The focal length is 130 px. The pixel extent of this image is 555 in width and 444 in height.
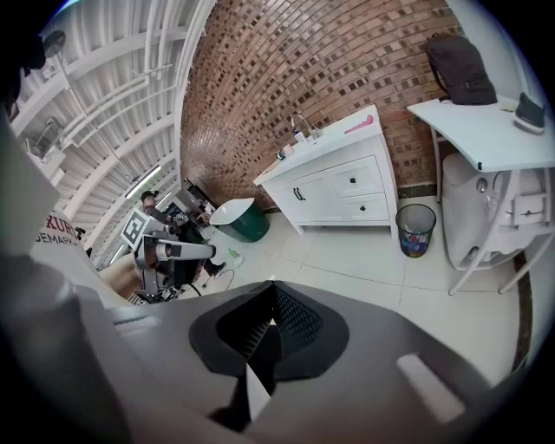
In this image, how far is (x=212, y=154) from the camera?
2.133 metres

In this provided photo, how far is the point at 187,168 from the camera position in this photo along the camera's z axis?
337.7 centimetres

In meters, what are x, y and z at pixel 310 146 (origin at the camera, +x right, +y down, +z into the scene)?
(0.284, -0.598, 1.000)

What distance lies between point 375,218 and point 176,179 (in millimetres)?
5909

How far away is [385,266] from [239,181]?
2.372 meters

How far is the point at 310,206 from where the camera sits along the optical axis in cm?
105.6

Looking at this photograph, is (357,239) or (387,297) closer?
(387,297)

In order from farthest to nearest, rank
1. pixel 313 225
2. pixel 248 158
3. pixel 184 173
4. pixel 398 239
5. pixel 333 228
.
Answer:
pixel 184 173 → pixel 248 158 → pixel 313 225 → pixel 333 228 → pixel 398 239

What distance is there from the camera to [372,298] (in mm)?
607

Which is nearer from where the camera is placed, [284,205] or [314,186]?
[314,186]

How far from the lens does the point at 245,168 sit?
1.942 m

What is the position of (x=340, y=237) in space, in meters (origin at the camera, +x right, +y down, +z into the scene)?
(0.574, 0.172, 1.111)

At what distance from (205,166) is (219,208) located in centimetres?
111.4

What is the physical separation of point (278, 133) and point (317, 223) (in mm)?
988

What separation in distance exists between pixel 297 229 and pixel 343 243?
533 millimetres

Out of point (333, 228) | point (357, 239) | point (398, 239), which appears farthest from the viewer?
point (333, 228)

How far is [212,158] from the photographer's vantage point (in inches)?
86.93

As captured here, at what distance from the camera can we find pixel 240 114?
122.0 cm

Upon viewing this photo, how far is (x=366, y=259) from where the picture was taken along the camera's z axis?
811 mm

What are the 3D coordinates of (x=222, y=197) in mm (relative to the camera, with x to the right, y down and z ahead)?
(-1501, -577, 3417)

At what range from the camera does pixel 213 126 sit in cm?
156.1

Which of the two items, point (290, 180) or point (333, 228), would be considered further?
point (333, 228)

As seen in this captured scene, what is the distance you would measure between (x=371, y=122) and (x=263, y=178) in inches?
33.26
